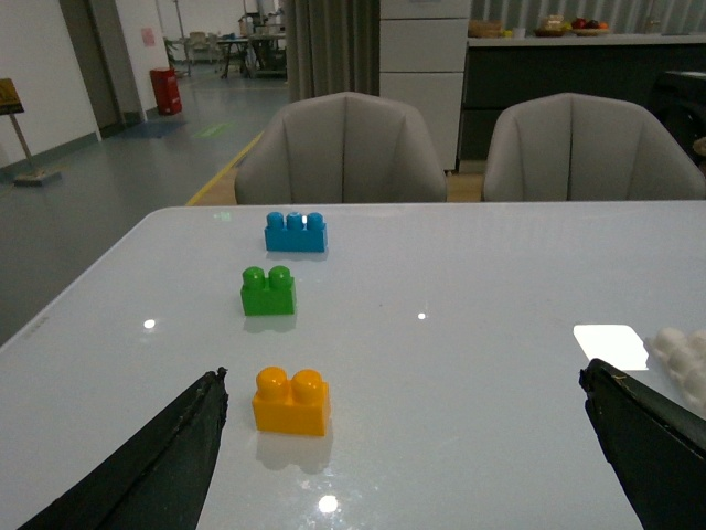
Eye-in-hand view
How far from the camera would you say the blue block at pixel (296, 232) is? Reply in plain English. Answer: Somewhere near 27.2 inches.
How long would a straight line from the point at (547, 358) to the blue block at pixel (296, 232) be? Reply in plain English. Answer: Around 15.7 inches.
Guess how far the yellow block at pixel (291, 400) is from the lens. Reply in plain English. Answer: Roughly 14.9 inches.
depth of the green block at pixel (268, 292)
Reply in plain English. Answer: Estimated at 21.1 inches.
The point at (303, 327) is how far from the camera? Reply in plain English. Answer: Somewhere near 21.2 inches.
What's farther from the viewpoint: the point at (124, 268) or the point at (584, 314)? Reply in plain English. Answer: Probably the point at (124, 268).
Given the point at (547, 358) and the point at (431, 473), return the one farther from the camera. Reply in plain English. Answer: Probably the point at (547, 358).
